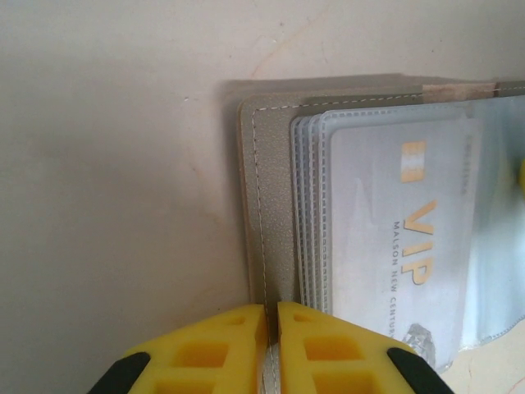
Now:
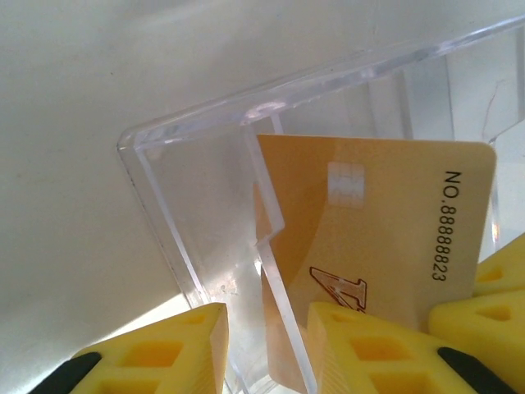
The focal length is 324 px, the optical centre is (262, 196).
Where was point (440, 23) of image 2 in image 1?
out of view
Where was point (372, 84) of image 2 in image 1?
out of view
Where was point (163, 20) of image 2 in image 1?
out of view
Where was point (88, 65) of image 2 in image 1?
out of view
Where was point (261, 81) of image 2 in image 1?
out of view
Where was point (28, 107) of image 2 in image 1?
out of view
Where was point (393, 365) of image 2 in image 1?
on the gripper
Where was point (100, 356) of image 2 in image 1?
on the gripper
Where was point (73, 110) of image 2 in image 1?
out of view
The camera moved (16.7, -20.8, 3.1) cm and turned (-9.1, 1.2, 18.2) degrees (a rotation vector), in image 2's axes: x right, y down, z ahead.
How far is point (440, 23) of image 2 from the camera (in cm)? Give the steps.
Match in image 1: out of view, so can't triangulate
Estimated depth: about 13.9 cm
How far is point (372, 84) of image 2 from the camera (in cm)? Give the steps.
Match in image 1: out of view, so can't triangulate
Estimated depth: about 12.7 cm
